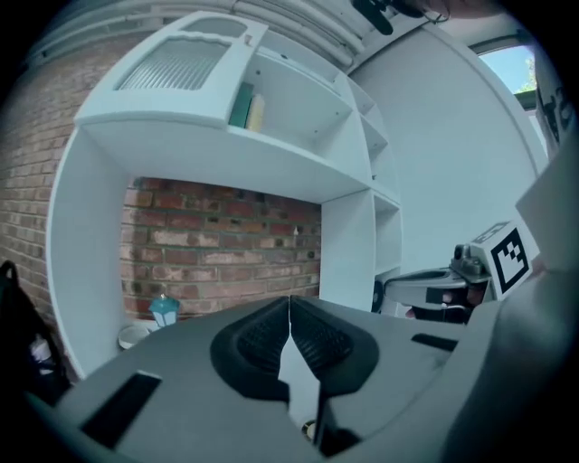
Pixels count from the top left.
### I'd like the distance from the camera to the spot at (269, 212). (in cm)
about 56.0cm

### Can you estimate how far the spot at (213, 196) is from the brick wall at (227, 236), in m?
about 0.154m

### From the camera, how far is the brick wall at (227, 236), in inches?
about 18.7in

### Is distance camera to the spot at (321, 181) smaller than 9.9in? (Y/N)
N

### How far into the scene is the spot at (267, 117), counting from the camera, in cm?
about 46.3cm

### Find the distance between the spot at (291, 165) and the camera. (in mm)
about 299mm

